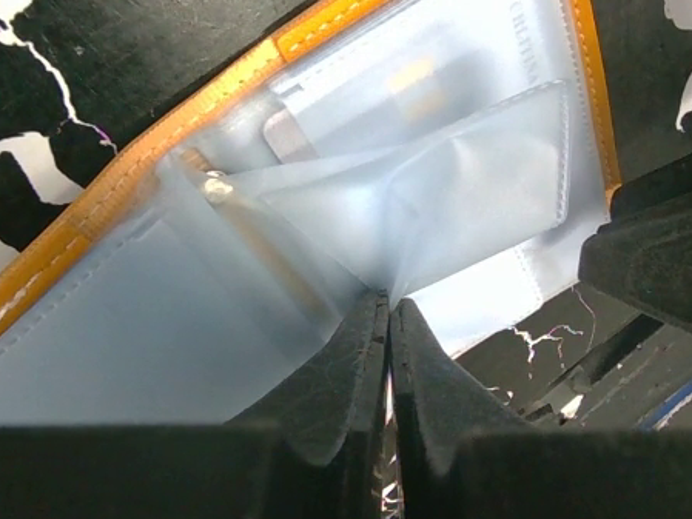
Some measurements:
i need the depth for the spot at pixel (105, 3)

95 millimeters

Determine whether the spot at pixel (537, 411) is positioned at a distance of less than 190 millimeters from the camera. Write 1 for yes and 0 for no.

0

distance camera the spot at pixel (475, 63)

126 millimeters

From this vantage point, how far off is the spot at pixel (339, 228)?

131 millimeters

Give me the depth of the spot at pixel (617, 361).

249 millimeters

